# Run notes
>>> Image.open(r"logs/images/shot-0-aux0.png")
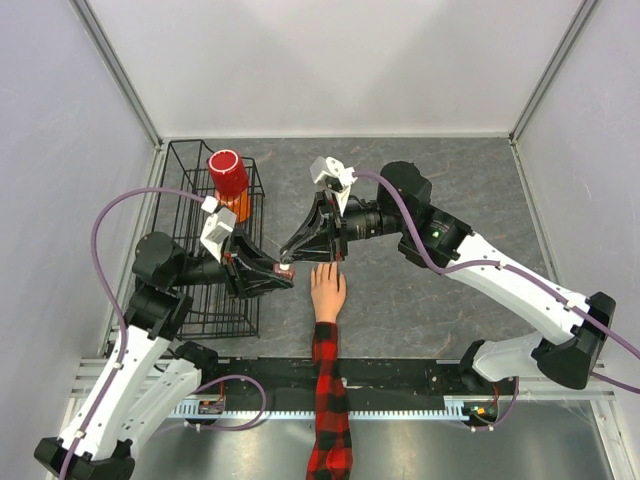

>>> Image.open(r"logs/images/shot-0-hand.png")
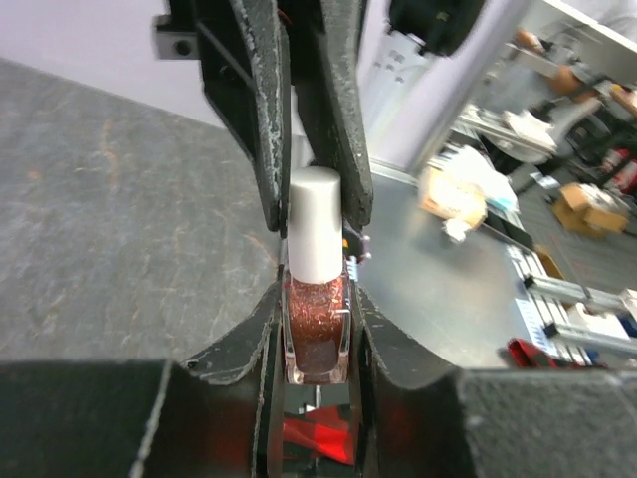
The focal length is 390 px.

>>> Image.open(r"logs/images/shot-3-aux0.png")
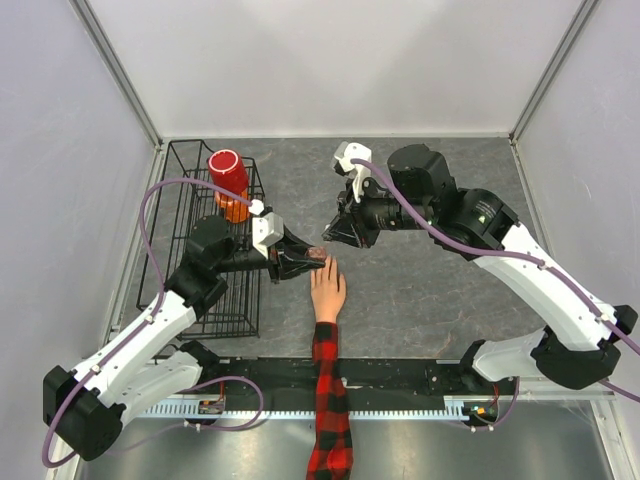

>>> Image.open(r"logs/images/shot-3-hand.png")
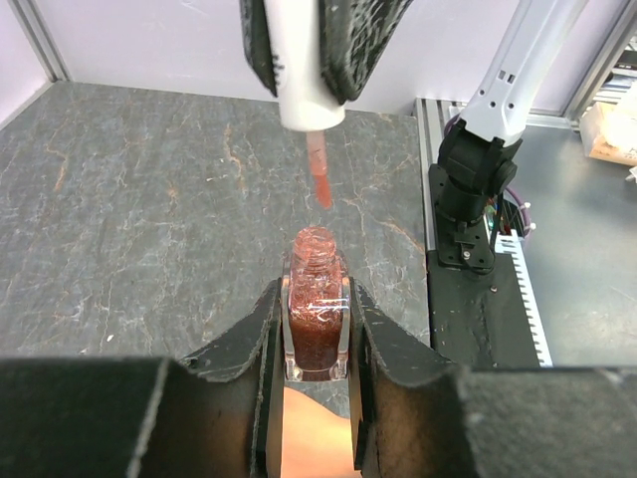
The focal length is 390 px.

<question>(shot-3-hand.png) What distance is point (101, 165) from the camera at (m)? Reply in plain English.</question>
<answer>About 0.600 metres.</answer>
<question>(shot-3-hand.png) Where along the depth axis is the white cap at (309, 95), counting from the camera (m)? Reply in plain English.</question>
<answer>Somewhere near 0.088 metres.</answer>
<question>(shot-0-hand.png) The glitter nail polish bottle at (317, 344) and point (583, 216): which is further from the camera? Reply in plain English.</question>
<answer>Point (583, 216) is the farther one.</answer>
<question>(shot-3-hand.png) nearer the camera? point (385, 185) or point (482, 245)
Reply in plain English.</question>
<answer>That's point (482, 245).</answer>
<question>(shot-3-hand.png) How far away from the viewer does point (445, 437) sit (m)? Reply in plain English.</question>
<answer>0.045 metres or so.</answer>
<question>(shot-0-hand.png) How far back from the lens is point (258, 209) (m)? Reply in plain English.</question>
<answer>It's about 0.668 metres away.</answer>
